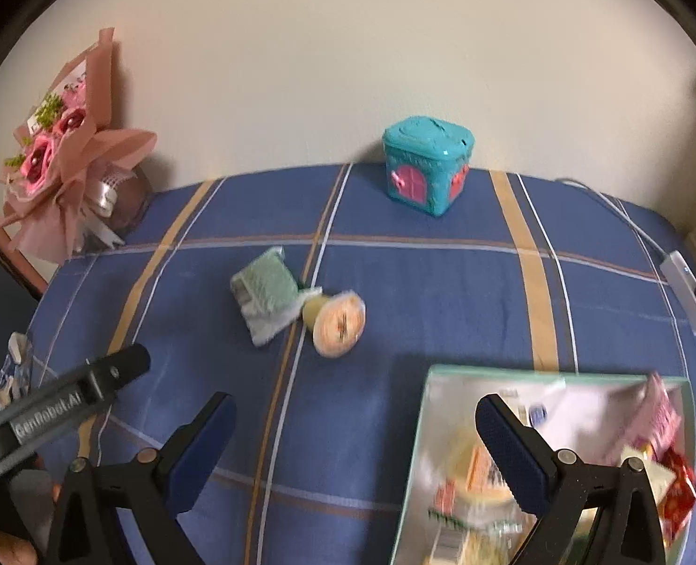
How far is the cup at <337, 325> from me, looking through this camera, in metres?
Roughly 0.204 metres.
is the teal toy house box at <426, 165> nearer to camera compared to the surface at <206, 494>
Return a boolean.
False
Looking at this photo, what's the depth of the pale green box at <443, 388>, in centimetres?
16.4 centimetres or so.
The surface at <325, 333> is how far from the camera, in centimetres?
It's 19.9 centimetres away.
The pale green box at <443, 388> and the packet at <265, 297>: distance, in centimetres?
I get 14.9 centimetres.
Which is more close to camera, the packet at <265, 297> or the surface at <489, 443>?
The surface at <489, 443> is nearer.
